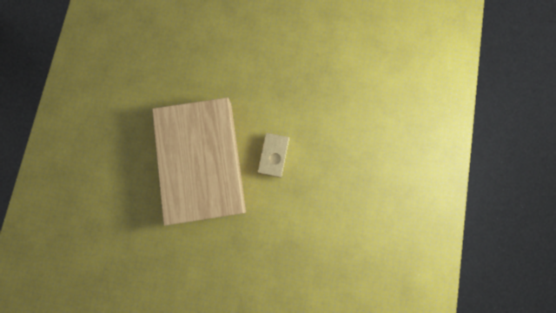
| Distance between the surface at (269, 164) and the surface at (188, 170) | 141 mm |
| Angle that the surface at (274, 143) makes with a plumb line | 90 degrees |
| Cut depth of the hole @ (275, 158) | 7 mm |
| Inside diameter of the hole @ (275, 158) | 21 mm |
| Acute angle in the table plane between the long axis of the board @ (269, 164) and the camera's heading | 10 degrees |
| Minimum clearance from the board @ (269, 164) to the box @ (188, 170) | 32 mm |
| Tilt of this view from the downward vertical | 8 degrees |
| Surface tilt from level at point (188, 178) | 0 degrees |
